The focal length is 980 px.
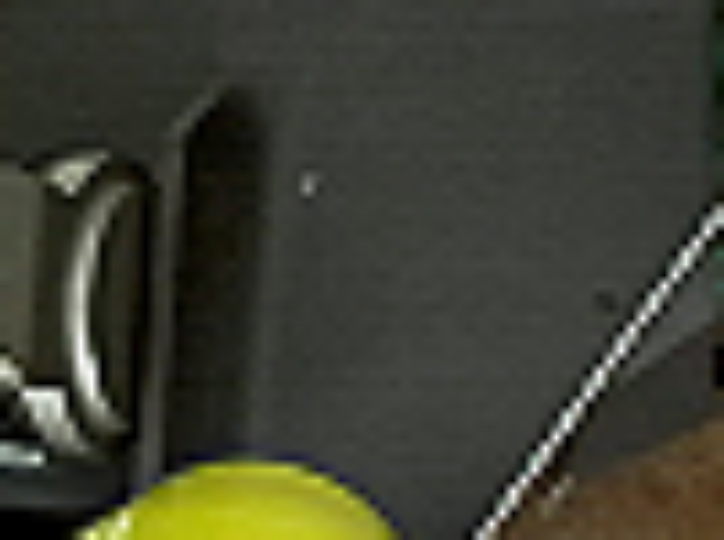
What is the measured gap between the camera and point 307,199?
43.1cm

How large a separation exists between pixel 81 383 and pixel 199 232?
0.086 meters

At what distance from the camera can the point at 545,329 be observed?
402mm

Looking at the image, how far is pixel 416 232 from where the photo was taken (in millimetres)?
421

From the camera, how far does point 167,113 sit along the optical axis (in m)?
0.491

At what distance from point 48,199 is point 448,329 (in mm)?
168

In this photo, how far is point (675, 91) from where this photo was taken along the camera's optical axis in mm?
421

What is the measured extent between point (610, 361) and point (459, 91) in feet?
0.442

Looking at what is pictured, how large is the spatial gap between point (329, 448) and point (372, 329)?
0.053 m

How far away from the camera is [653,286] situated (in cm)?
40.0

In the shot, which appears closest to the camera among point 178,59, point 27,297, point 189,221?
point 27,297

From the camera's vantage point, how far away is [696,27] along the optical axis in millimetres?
427

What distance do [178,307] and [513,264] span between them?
140 mm

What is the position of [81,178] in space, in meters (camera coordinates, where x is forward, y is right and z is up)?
(0.377, -0.110, 0.036)

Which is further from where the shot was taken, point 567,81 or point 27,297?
point 567,81

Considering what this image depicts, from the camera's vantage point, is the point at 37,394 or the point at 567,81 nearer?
the point at 37,394

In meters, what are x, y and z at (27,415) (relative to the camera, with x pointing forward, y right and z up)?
(0.362, -0.127, -0.055)

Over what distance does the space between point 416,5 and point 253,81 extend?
3.19 inches

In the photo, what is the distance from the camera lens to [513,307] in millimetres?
406

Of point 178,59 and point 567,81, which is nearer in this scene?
point 567,81

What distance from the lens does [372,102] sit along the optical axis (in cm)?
43.9

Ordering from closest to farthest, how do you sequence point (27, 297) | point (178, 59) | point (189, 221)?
point (27, 297) < point (189, 221) < point (178, 59)

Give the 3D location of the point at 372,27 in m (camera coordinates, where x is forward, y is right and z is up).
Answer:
(0.450, 0.004, 0.111)
